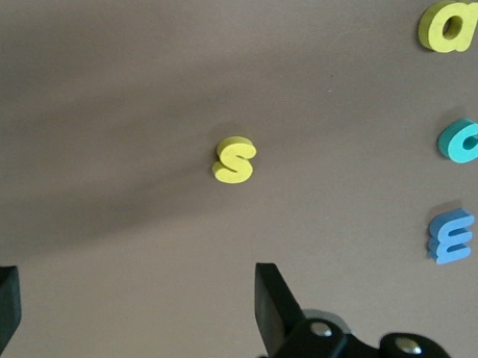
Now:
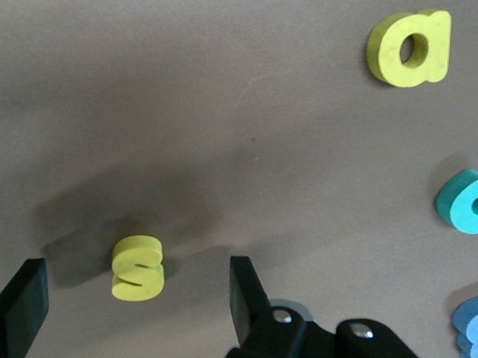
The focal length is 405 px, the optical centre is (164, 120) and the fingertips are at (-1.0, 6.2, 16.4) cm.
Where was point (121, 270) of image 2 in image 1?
[225, 158]
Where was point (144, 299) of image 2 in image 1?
[236, 182]
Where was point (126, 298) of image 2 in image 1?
[224, 180]
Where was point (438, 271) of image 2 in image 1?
[428, 189]
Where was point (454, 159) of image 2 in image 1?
[458, 109]
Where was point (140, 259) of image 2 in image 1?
[240, 152]
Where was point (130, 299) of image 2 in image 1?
[227, 181]
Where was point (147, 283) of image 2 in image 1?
[241, 170]
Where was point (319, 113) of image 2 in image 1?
[378, 64]
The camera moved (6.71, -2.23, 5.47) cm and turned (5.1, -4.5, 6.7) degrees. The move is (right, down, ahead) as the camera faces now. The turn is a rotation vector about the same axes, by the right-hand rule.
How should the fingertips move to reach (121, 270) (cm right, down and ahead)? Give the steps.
In image 1: (225, 158)
Lens distortion: small
Corrected for the turn = (225, 158) rotated by (-5.1, 4.5, -6.7) degrees = (265, 186)
Disparity in x = 265 - 121 = 144 px
Pixels from centre = 265 - 164 = 101 px
Depth = (focal length * move right - pixels from centre * move ahead) / disparity = (405 * 6.71 - 101 * 5.47) / 144 = (2717.55 - 552.47) / 144 = 2165.08 / 144 = 15.0 cm
Right of the camera = (x - centre x) * depth / focal length = (121 - 164) * 15.0 / 405 = -1.6 cm
Down from the camera = (y - centre y) * depth / focal length = (270 - 120) * 15.0 / 405 = 5.6 cm
Offset = (right, down, depth) - fingertips = (-1.6, 5.6, 15.0) - (-1.0, 6.2, 16.4) = (-0.6, -0.6, -1.4) cm
Would closing now pinch that exact spot? yes
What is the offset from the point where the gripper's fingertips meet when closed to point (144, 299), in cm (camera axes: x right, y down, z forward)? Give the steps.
In image 1: (236, 182)
Lens distortion: small
Corrected for the turn = (236, 182) rotated by (-5.1, 4.5, -6.7) degrees = (280, 210)
Disparity in x = 280 - 144 = 136 px
Pixels from centre = 280 - 164 = 116 px
Depth = (focal length * move right - pixels from centre * move ahead) / disparity = (405 * 6.71 - 116 * 5.47) / 136 = (2717.55 - 634.52) / 136 = 2083.03 / 136 = 15.3 cm
Right of the camera = (x - centre x) * depth / focal length = (144 - 164) * 15.3 / 405 = -0.8 cm
Down from the camera = (y - centre y) * depth / focal length = (299 - 120) * 15.3 / 405 = 6.8 cm
Offset = (right, down, depth) - fingertips = (-0.8, 6.8, 15.3) - (-1.0, 6.2, 16.4) = (0.2, 0.6, -1.1) cm
Would closing now pinch that exact spot? yes
